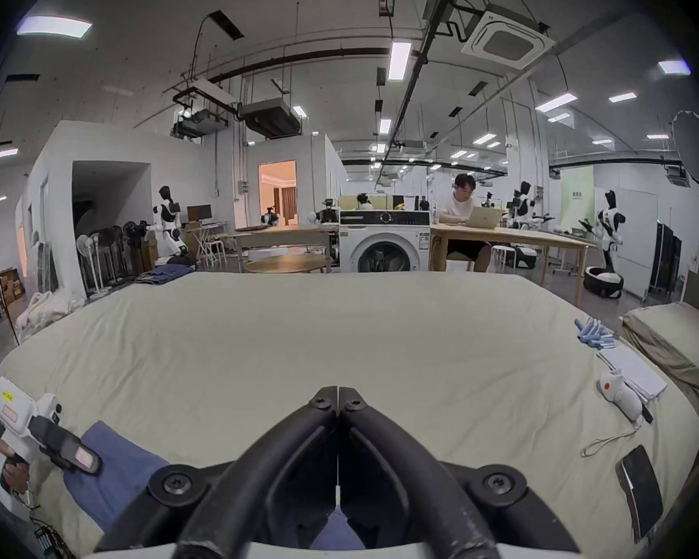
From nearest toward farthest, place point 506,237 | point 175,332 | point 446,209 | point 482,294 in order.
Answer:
point 175,332
point 482,294
point 506,237
point 446,209

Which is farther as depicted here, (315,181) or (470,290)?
(315,181)

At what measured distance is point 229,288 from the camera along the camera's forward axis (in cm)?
82.3

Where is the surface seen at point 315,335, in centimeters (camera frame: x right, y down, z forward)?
(-7.5, 12.3, 49.8)

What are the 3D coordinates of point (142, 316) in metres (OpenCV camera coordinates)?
(-0.651, 0.111, 0.532)

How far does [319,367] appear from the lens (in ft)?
1.279

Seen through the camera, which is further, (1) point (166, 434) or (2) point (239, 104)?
(2) point (239, 104)

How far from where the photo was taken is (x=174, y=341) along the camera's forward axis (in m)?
0.430

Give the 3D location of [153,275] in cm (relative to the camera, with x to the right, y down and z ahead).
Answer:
(-98.9, -3.0, 89.7)

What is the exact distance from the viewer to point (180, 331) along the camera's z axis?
1.572 ft

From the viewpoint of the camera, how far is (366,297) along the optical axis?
28.64 inches

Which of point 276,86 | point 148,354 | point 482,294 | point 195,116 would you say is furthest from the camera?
point 276,86

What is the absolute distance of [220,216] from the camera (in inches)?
215.68

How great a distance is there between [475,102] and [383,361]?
9842mm

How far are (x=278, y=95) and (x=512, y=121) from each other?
7.149m

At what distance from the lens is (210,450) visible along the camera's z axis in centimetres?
20.0

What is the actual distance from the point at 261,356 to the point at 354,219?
3.803 feet

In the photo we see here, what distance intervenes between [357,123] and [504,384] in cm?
931.4

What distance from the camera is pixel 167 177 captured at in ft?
12.398

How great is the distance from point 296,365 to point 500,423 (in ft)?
1.130

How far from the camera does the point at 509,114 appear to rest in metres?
4.437

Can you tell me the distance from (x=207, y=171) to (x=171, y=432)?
22.256ft

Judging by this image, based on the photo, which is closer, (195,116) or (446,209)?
(446,209)
